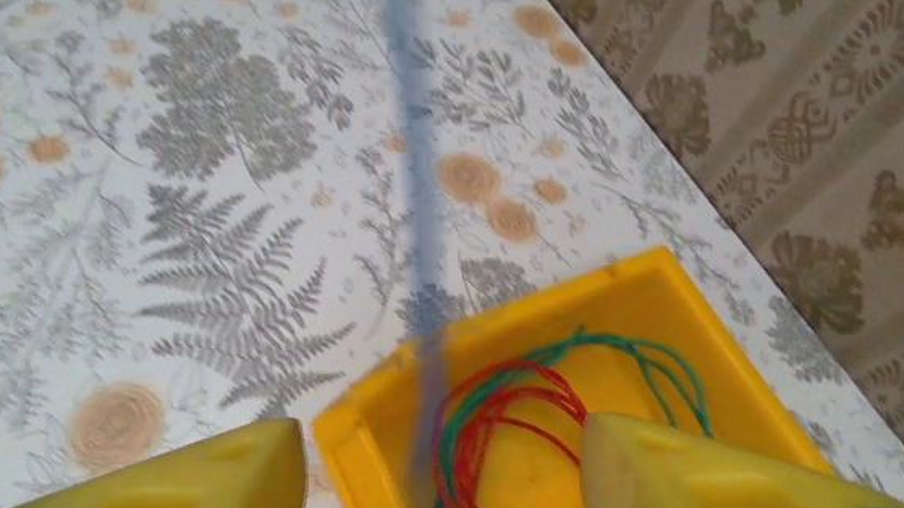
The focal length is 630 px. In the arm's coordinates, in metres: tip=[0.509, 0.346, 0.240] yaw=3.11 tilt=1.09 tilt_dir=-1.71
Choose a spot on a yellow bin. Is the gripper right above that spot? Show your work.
Yellow bin: at (626, 279)
Spot straight below the gripper: below the picture
Offset right in the picture ≈ 0.116 m
Offset up in the picture ≈ 0.120 m
Picture right, in the arm's axes = (cos(yaw), sin(yaw)) = (cos(3.11), sin(3.11)) = (-1.000, 0.032)
Picture up, in the arm's axes = (-sin(yaw), cos(yaw)) = (-0.032, -1.000)
Move = offset right · picture right + offset up · picture up = 0.116 · (-1.000, 0.032) + 0.120 · (-0.032, -1.000) = (-0.120, -0.116) m
Goal = tip + move = (0.509, 0.346) + (-0.120, -0.116) = (0.389, 0.230) m
Distance to move = √((-0.120)² + (-0.116)²) = 0.167 m
Lined up (within 0.02 m)? 0.167 ≥ 0.02, so no
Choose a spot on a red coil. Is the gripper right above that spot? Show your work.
Red coil: at (474, 419)
Spot straight below the gripper: below the picture
Offset right in the picture ≈ 0.057 m
Offset up in the picture ≈ 0.072 m
Picture right, in the arm's axes = (cos(yaw), sin(yaw)) = (cos(3.11), sin(3.11)) = (-1.000, 0.032)
Picture up, in the arm's axes = (-sin(yaw), cos(yaw)) = (-0.032, -1.000)
Move = offset right · picture right + offset up · picture up = 0.057 · (-1.000, 0.032) + 0.072 · (-0.032, -1.000) = (-0.059, -0.070) m
Goal = tip + move = (0.509, 0.346) + (-0.059, -0.070) = (0.450, 0.276) m
Distance to move = √((-0.059)² + (-0.070)²) = 0.092 m
Lined up (within 0.02 m)? 0.092 ≥ 0.02, so no
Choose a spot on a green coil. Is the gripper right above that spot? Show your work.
Green coil: at (697, 397)
Spot straight below the gripper: below the picture
Offset right in the picture ≈ 0.155 m
Offset up in the picture ≈ 0.075 m
Picture right, in the arm's axes = (cos(yaw), sin(yaw)) = (cos(3.11), sin(3.11)) = (-1.000, 0.032)
Picture up, in the arm's axes = (-sin(yaw), cos(yaw)) = (-0.032, -1.000)
Move = offset right · picture right + offset up · picture up = 0.155 · (-1.000, 0.032) + 0.075 · (-0.032, -1.000) = (-0.157, -0.070) m
Goal = tip + move = (0.509, 0.346) + (-0.157, -0.070) = (0.352, 0.276) m
Distance to move = √((-0.157)² + (-0.070)²) = 0.172 m
Lined up (within 0.02 m)? 0.172 ≥ 0.02, so no
